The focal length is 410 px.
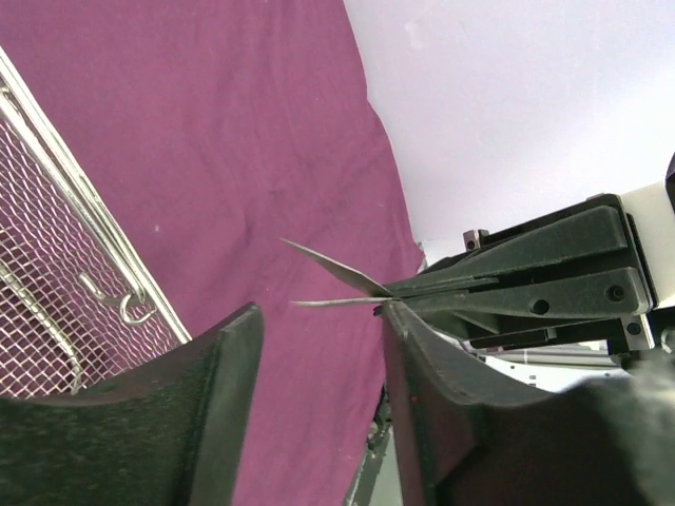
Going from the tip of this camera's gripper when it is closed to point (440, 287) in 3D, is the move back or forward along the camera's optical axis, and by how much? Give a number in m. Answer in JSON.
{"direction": "forward", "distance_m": 0.065}

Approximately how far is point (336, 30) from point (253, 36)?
0.209 metres

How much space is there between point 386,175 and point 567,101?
28.8 centimetres

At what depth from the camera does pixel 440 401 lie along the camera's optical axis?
0.065 metres

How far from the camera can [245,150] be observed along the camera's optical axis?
1.240 feet

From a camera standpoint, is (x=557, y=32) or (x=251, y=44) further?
(x=557, y=32)

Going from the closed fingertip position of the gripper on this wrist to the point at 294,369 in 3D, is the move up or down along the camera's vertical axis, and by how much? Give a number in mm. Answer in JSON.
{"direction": "down", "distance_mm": 95}

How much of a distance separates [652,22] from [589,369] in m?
0.443

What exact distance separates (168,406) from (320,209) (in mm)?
435

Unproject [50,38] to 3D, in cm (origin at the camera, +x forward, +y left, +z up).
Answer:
(23.2, 16.5, 12.5)

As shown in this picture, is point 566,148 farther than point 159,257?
Yes

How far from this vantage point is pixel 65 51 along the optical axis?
23.9 cm

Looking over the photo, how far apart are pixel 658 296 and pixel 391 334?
15.9 cm

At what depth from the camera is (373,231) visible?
63.8 cm

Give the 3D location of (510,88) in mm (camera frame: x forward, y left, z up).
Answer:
(608, -251, 253)

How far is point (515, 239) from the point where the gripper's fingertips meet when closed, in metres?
0.120

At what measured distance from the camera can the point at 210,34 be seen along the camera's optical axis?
1.136ft

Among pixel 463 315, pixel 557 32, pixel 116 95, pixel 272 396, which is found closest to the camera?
pixel 463 315

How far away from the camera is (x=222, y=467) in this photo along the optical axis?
95 mm

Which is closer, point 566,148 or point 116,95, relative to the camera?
point 116,95

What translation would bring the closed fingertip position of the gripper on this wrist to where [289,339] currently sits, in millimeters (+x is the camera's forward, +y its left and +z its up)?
(269, 45, -64)

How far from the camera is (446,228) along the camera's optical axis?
794mm

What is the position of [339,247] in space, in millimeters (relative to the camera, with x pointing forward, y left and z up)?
(532, 3, 15)

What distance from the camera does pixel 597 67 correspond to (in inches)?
21.94

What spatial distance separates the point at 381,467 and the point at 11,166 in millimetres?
596

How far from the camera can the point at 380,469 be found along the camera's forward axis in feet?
1.992

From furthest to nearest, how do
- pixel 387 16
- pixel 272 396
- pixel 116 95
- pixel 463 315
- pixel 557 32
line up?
1. pixel 387 16
2. pixel 557 32
3. pixel 272 396
4. pixel 116 95
5. pixel 463 315
